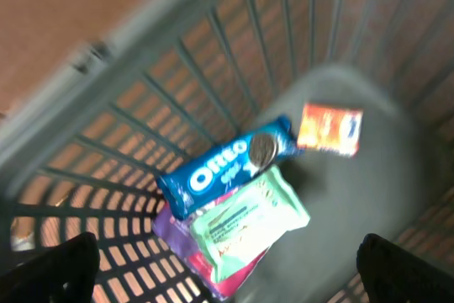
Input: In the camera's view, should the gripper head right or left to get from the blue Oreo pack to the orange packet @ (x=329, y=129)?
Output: right
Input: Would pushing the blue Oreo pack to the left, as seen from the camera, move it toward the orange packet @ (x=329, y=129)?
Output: no
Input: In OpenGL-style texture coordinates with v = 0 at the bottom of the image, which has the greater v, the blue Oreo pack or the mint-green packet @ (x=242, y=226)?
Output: the blue Oreo pack
